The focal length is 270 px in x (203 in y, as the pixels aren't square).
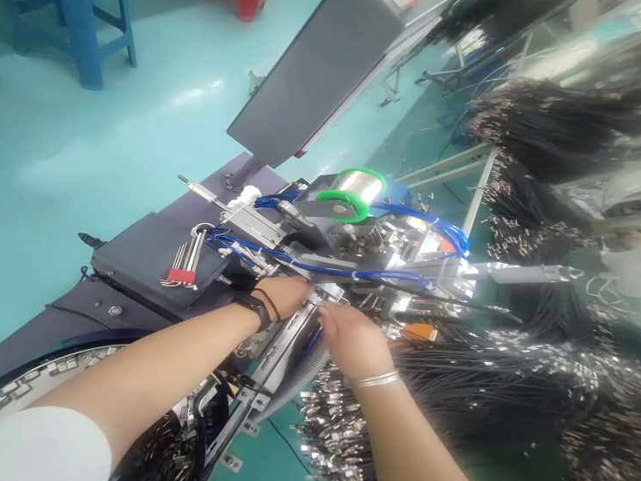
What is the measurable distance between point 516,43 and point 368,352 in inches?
131.85

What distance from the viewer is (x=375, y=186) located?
0.351m

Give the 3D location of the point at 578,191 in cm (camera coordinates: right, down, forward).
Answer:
(112.0, -30.2, 156.8)

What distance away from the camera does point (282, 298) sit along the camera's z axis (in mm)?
386

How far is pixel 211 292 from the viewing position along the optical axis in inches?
19.36

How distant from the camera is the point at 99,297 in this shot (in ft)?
1.594

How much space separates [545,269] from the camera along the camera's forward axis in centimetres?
30.6

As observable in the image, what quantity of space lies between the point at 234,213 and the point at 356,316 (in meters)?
0.260

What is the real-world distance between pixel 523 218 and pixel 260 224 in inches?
39.64

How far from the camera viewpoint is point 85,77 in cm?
94.0

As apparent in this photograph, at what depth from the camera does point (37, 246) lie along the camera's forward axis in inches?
32.27

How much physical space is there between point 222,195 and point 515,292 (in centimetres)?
83.7

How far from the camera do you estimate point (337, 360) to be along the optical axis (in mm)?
335

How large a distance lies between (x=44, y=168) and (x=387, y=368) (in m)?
1.417

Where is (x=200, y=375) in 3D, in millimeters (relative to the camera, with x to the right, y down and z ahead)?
(-121, 182, 262)

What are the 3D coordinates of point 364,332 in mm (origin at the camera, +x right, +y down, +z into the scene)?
(44, 137, 336)

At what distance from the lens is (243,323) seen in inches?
12.77

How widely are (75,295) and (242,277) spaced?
35.9cm
